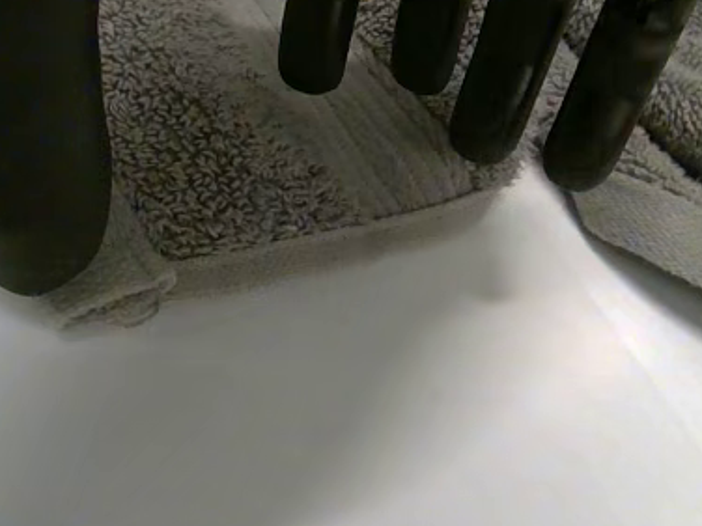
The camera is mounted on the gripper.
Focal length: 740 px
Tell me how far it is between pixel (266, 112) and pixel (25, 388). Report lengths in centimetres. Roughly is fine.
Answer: 8 cm
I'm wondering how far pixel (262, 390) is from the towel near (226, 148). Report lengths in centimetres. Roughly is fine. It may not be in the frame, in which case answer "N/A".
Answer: 5 cm
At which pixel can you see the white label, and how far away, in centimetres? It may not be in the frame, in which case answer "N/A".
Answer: N/A
